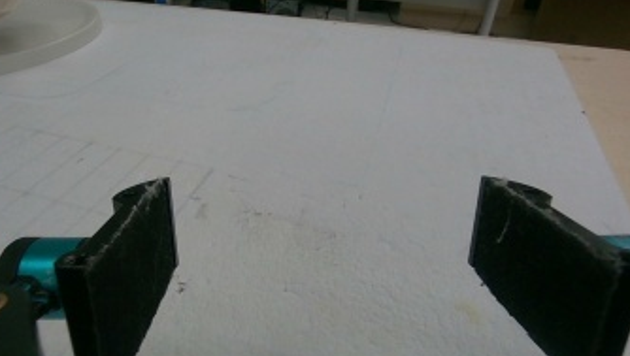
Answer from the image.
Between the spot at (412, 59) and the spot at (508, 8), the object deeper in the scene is the spot at (508, 8).
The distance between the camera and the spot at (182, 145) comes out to 22.6 centimeters.
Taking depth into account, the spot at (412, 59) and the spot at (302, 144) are 15.8 centimeters apart.
